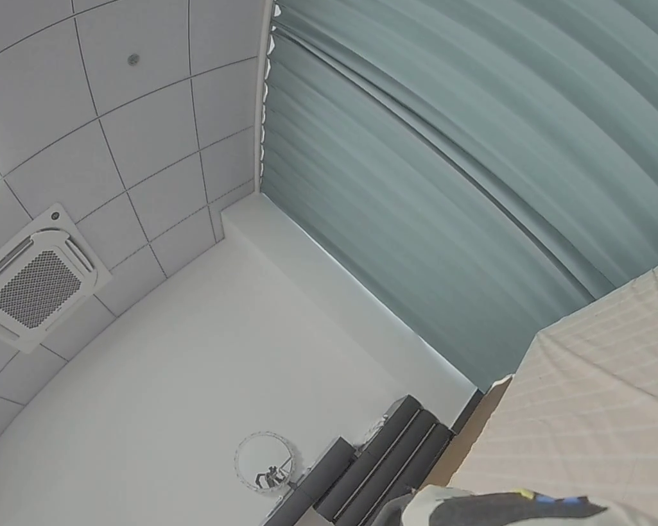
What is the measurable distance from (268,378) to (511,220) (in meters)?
2.322

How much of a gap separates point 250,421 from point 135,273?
1.626 m

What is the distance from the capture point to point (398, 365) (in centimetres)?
271.0

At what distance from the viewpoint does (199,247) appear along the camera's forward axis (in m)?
3.391

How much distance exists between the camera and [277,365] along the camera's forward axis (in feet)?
9.529

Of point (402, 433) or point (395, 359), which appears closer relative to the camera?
point (402, 433)

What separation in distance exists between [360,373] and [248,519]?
5.234 feet

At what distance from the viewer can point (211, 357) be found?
289.0cm

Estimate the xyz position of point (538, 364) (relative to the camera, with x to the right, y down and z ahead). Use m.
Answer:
(0.872, 0.407, 1.156)

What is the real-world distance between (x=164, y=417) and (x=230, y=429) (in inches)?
23.32

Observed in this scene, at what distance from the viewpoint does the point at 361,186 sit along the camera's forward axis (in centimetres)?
231.3

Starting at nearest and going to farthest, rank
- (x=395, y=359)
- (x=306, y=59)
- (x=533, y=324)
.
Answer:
(x=533, y=324) < (x=306, y=59) < (x=395, y=359)

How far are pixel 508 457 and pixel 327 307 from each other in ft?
7.161

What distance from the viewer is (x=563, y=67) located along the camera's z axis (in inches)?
39.47

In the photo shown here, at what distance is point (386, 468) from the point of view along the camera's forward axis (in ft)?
7.310

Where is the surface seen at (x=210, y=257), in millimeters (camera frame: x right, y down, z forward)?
(-1199, -75, 3404)

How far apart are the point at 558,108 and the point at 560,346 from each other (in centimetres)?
98.9

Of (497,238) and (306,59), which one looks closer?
(497,238)

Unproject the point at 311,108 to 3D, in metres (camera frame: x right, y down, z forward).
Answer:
(-0.149, -1.058, 2.274)

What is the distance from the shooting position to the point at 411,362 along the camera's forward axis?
8.984 ft

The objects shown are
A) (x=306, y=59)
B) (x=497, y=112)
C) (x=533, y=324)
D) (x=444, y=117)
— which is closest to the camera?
(x=497, y=112)

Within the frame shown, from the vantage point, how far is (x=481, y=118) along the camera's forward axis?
4.580 feet

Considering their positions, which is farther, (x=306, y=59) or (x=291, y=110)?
(x=291, y=110)
